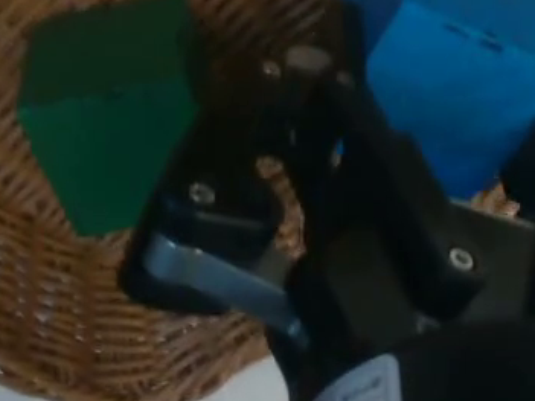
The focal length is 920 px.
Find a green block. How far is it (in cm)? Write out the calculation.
Location: (105, 102)
Endpoints: (27, 137), (201, 97)
Span in the image = √((201 - 27)² + (137 - 97)²) = 179 px
Real span ≈ 4.9 cm
Distance = focal length · real span / span in the image = 920 · 4.9 / 179 = 25.2 cm
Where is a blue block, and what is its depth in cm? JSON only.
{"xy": [461, 41], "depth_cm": 21.0}
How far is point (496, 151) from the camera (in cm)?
22.9
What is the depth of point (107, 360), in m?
0.358
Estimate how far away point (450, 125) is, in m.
0.225
